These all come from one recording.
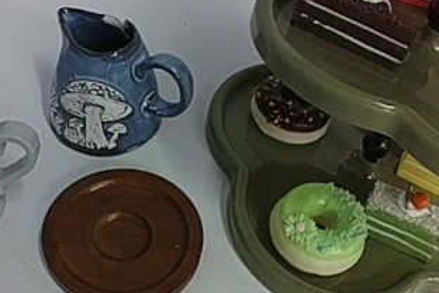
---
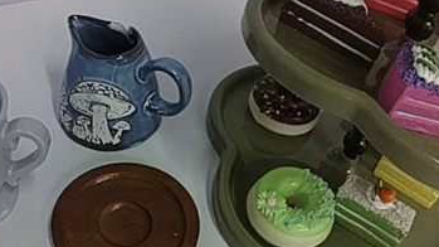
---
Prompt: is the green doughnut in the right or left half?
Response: right

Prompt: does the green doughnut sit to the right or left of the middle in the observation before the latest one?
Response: right

